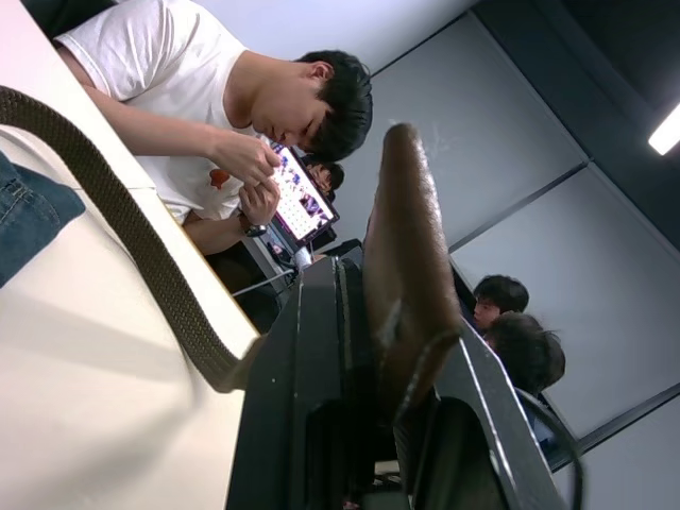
(1) How far off is the point at column 340, row 137 from whoever took this picture (millimetres)? Leave out the unit.
Solution: 887
(2) The point at column 165, row 69 or the point at column 3, row 259, farther from camera?
Solution: point at column 165, row 69
(3) Estimate the real-world distance between the point at column 175, row 57 and the point at column 301, row 311. (in millimetres) Leave out the unit.
Solution: 889
(4) what depth is the point at column 147, row 86 at
(in millimetres) Leave out the unit.
Solution: 793
(5) Estimate the distance between the camera and the point at column 260, row 103. (in millimetres) Leave out the unit.
Solution: 897
(6) Quick check: how far is the point at column 147, row 86 from the point at column 3, row 259 (millimetres)? Leave out the unit.
Solution: 713
(7) Give me the direct distance from the point at column 165, row 69 to the point at column 260, row 103. (in millimetres) Leave out the unit.
Solution: 197
